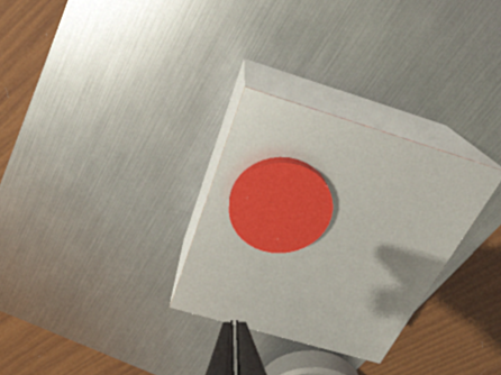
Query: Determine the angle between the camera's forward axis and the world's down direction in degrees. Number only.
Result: 27
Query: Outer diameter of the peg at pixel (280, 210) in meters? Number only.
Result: 0.05
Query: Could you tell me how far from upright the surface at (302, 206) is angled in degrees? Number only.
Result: 90
